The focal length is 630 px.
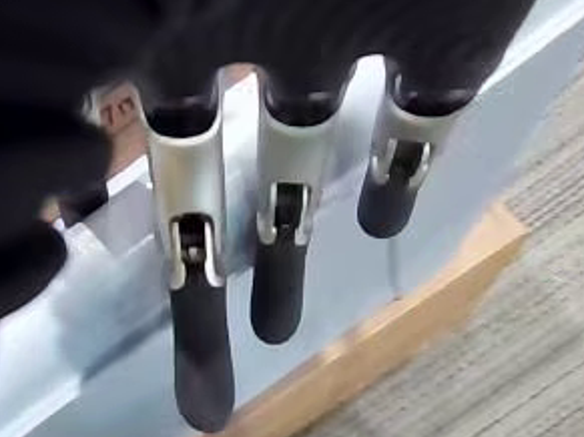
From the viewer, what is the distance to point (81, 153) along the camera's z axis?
0.217 ft

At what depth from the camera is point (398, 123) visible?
128mm

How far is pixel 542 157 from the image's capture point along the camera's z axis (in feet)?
2.297

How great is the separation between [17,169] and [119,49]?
17 mm

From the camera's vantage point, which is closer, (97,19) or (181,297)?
(97,19)

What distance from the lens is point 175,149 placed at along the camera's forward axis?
11.5 cm

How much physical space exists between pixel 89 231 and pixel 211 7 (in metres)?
0.077

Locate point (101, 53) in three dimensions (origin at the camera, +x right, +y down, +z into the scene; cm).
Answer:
(-1.9, -1.6, 6.4)

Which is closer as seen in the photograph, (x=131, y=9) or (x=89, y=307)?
(x=131, y=9)

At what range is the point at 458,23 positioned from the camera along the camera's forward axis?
0.310ft

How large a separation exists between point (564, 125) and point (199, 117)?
2.185 feet

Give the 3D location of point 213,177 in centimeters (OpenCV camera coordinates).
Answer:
(-1.5, -0.8, 12.3)

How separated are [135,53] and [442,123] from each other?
73 millimetres

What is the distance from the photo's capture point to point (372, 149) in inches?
5.61

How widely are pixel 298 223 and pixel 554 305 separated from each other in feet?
1.841

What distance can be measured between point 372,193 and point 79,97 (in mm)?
93

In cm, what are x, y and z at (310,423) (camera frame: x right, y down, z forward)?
(1.9, 19.6, 59.4)

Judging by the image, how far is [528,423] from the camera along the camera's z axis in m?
0.601

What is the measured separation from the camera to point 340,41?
93 mm

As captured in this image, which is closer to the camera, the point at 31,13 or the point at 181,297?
the point at 31,13

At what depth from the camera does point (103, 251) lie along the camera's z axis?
0.144m
